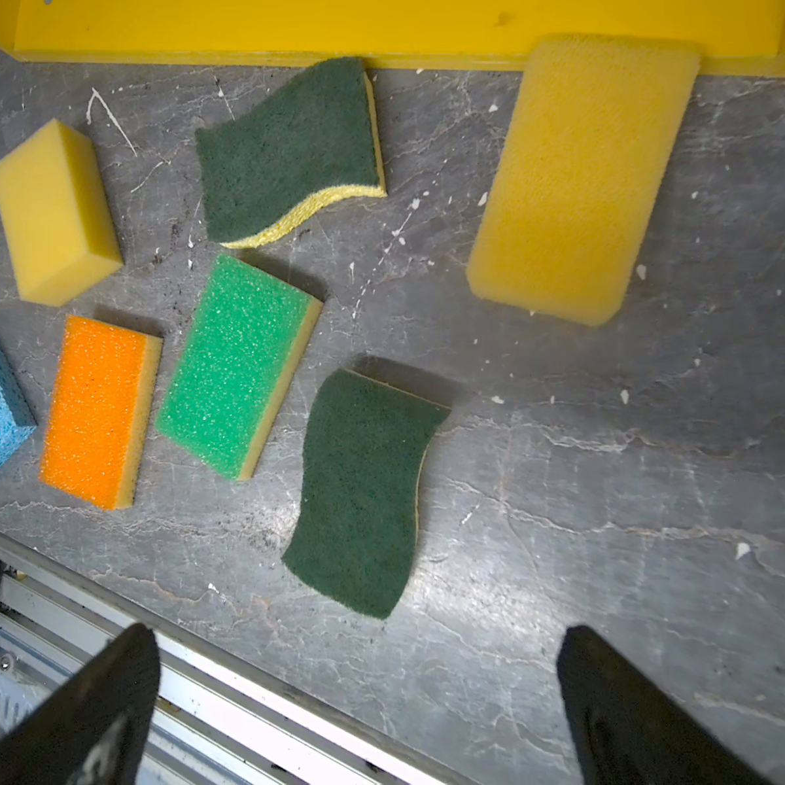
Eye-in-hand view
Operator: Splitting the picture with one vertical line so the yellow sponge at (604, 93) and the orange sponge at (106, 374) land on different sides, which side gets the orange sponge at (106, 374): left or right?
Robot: left
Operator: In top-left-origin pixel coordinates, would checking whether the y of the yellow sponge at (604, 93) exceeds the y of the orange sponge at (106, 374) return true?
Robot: no
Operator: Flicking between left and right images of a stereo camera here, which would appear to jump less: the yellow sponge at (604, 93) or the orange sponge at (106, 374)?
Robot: the orange sponge
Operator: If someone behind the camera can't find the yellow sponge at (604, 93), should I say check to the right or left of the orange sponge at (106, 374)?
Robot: right
